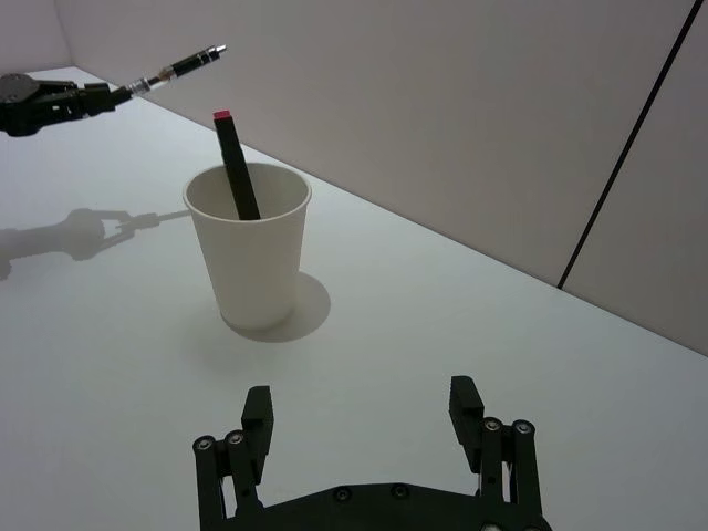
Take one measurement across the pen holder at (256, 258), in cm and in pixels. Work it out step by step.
Physical size ≈ 7.5 cm
Edge pixels: (198, 238), (300, 253)
Size in pixels = √((300 - 198)² + (253 - 238)²) = 103 px
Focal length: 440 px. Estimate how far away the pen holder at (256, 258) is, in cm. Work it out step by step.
Distance = focal length · physical size / size in pixels = 440 · 7.5 / 103 = 32.0 cm
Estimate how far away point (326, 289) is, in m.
0.418
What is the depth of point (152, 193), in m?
0.535
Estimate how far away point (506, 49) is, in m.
0.363
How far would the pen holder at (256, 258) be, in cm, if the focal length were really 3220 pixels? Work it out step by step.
Distance = focal length · physical size / size in pixels = 3220 · 7.5 / 103 = 234.5 cm
